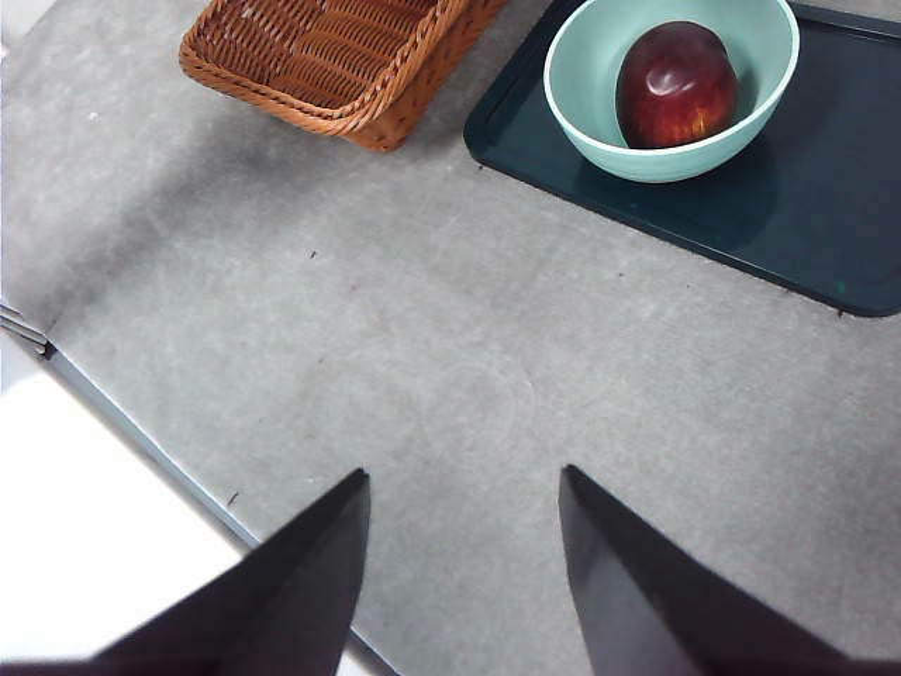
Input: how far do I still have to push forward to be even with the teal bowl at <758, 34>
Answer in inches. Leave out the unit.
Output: 9.8
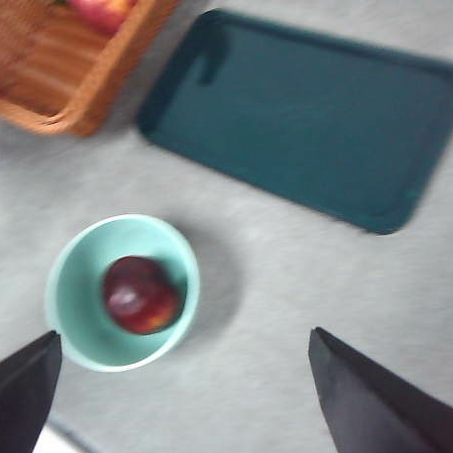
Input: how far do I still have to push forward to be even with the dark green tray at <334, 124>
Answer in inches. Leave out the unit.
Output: 11.4
